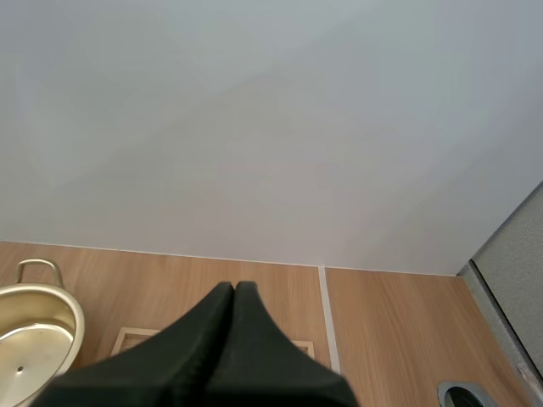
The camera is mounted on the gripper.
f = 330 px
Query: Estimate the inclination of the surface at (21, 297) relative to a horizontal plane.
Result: Approximately 58°
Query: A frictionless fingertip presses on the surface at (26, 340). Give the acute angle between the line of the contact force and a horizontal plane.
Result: Approximately 82°
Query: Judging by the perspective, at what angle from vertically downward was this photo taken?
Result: Approximately 49°
